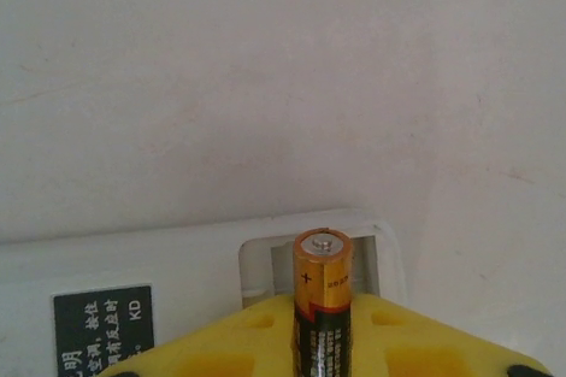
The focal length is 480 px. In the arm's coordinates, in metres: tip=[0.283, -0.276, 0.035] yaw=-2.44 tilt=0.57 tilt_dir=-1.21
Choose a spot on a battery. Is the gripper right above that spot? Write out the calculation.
Battery: at (323, 252)
Spot straight below the gripper: (322, 320)
Error right in the picture ~ -0.002 m
Error up in the picture ~ 0.015 m
Picture right, in the arm's axes = (cos(yaw), sin(yaw)) = (cos(-2.44), sin(-2.44)) = (-0.764, -0.645)
Picture up, in the arm's axes = (-sin(yaw), cos(yaw)) = (0.645, -0.764)
Move = error right * picture right + error up * picture up = -0.002 * (-0.764, -0.645) + 0.015 * (0.645, -0.764) = (0.011, -0.010) m
Target = tip + move = (0.283, -0.276) + (0.011, -0.010) = (0.294, -0.286) m
Length of the move = sqrt(0.011**2 + (-0.010)**2) = 0.015 m
Lined up (within 0.02 m)? 0.015 < 0.02, so yes
